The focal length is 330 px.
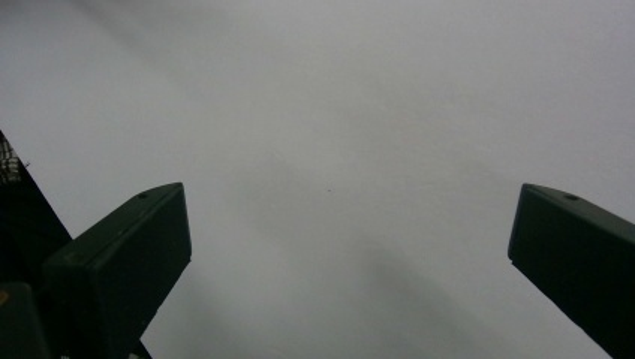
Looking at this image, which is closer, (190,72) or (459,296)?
(459,296)

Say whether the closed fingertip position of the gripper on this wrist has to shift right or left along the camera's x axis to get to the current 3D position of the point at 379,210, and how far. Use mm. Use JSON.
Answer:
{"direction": "right", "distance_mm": 23}

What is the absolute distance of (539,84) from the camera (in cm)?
18.5

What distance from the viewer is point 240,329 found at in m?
0.150

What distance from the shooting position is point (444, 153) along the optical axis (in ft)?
0.571

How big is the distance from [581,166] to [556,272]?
0.120 meters

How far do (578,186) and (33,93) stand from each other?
0.344 metres

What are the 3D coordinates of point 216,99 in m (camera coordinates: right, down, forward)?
(-0.064, -0.052, 0.209)

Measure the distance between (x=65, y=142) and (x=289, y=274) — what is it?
0.566ft

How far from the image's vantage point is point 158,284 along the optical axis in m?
0.075

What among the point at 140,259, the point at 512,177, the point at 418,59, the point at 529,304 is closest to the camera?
the point at 140,259

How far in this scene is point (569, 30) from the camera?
19.8 cm

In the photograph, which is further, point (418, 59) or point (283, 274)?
point (418, 59)

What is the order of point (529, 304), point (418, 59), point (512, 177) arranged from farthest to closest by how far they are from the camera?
1. point (418, 59)
2. point (512, 177)
3. point (529, 304)

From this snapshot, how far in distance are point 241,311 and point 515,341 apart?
12.0cm

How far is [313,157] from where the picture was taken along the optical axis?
0.183 meters

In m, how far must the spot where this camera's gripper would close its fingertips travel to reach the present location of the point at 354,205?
0.057

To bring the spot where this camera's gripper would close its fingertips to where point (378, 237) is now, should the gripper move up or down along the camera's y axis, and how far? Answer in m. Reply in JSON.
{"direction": "down", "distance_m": 0.020}

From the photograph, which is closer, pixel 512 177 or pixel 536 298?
pixel 536 298

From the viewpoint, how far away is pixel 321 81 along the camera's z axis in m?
0.205

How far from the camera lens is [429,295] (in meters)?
0.146

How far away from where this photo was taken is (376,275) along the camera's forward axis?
15.3 centimetres

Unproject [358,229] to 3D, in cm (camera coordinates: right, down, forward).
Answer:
(2.1, 2.5, 16.3)

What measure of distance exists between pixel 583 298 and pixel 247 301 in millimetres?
128

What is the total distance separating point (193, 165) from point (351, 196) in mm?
94

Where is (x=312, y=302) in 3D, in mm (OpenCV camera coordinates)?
(-2, 57, 151)

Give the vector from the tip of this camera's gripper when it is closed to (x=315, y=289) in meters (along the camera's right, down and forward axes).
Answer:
(-0.009, 0.043, 0.041)
